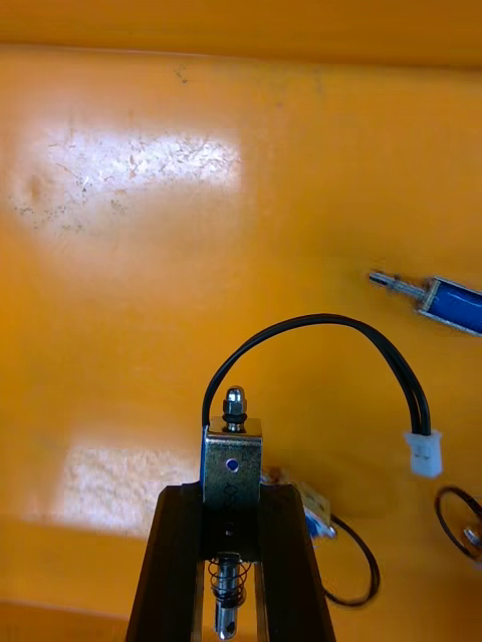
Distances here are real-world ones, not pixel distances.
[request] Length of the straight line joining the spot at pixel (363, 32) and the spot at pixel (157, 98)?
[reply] 7.8 cm
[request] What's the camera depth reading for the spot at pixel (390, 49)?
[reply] 13.8 cm
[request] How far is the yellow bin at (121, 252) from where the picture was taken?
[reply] 16.8 cm
